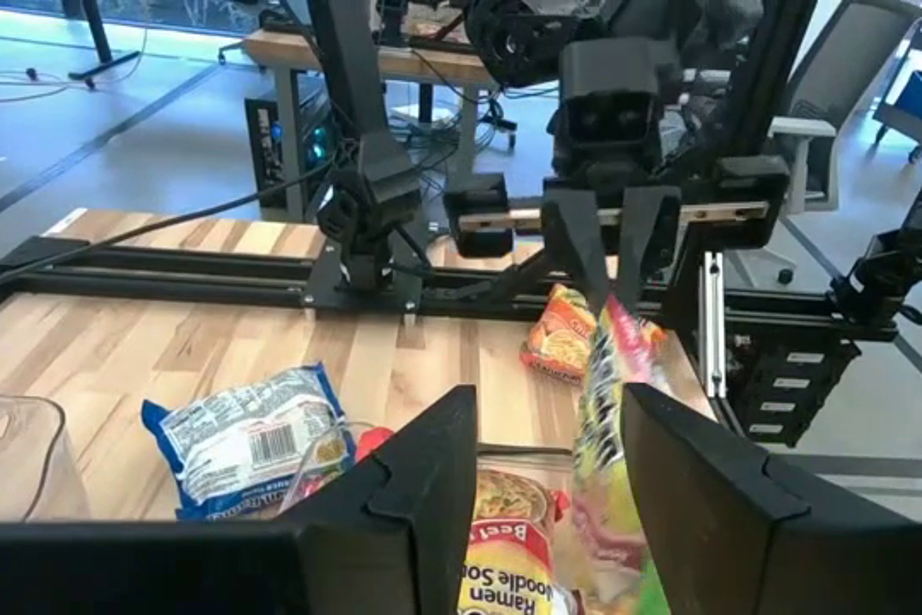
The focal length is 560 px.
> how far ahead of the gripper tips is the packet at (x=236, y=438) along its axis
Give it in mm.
249 mm
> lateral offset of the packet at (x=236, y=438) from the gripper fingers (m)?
Left: 0.208 m
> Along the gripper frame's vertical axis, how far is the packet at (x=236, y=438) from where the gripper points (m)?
Down: 0.167 m
